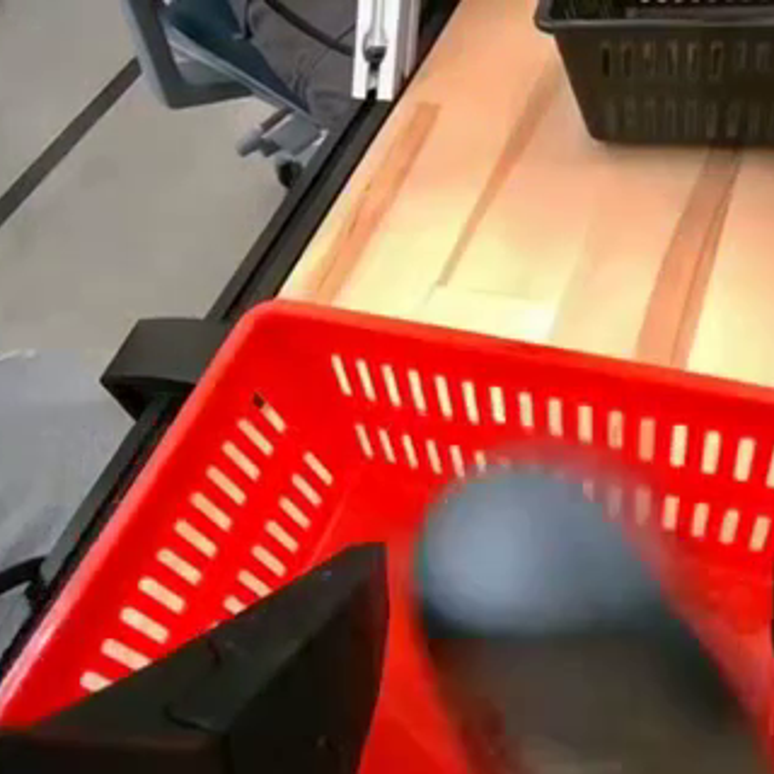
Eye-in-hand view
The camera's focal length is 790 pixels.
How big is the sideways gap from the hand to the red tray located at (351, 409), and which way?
Left by 5.0 cm.
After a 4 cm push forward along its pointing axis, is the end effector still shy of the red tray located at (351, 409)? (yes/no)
Yes.
